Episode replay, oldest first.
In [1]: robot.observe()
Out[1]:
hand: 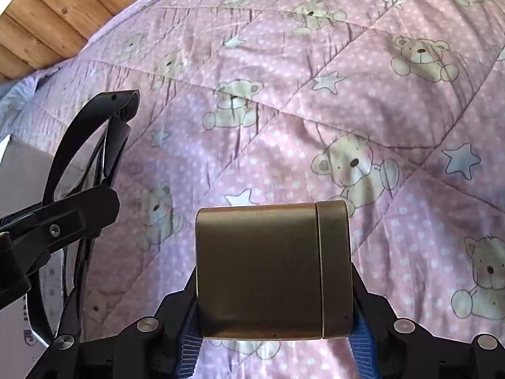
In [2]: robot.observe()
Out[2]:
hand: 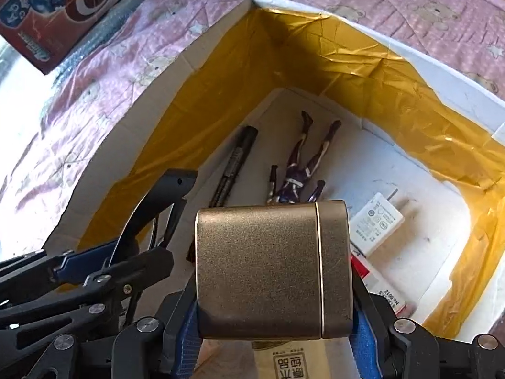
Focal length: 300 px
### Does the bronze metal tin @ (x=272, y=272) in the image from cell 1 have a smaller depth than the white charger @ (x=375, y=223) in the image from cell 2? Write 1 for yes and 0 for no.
1

